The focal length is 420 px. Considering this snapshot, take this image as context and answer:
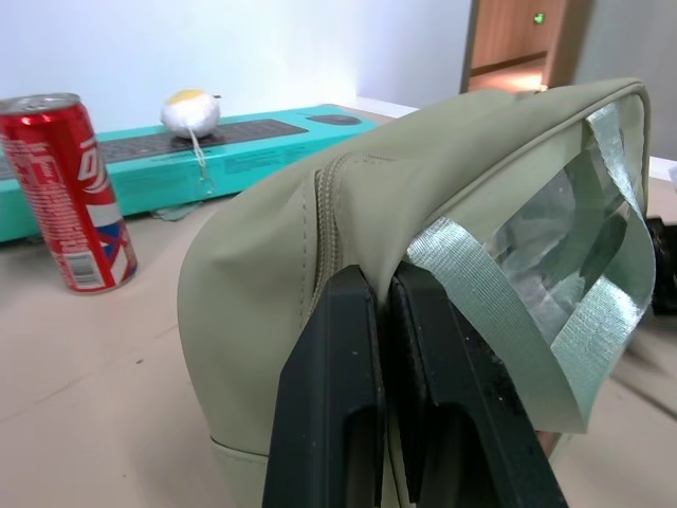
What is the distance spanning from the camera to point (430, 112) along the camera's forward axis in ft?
0.524

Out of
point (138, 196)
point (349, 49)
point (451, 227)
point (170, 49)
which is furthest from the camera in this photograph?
point (349, 49)

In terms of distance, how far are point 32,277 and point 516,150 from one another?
1.267 feet

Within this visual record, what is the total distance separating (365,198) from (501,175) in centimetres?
4.0

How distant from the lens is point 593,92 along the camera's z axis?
139 millimetres

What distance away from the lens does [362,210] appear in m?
0.101

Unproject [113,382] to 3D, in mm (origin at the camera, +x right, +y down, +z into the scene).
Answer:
(-136, 77, 250)

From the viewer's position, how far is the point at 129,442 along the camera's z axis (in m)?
0.214

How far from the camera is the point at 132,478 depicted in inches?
7.76

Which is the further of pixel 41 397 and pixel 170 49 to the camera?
pixel 170 49

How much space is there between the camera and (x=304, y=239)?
4.41 inches

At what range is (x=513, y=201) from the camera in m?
0.116

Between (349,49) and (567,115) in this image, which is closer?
(567,115)

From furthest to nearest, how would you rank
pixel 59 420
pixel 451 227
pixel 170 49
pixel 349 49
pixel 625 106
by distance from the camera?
pixel 349 49, pixel 170 49, pixel 59 420, pixel 625 106, pixel 451 227

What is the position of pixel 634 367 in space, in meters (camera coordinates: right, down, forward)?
(0.184, 0.071, 0.261)

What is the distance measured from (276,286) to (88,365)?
21.1 centimetres

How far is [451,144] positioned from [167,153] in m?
0.393

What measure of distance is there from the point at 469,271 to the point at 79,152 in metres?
0.285

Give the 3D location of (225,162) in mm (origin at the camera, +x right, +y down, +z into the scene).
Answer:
(-119, -96, 438)

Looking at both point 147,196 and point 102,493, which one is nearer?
point 102,493

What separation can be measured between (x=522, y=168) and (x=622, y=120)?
0.074 metres

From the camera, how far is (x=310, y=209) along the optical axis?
0.113m

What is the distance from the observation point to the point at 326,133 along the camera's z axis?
517mm
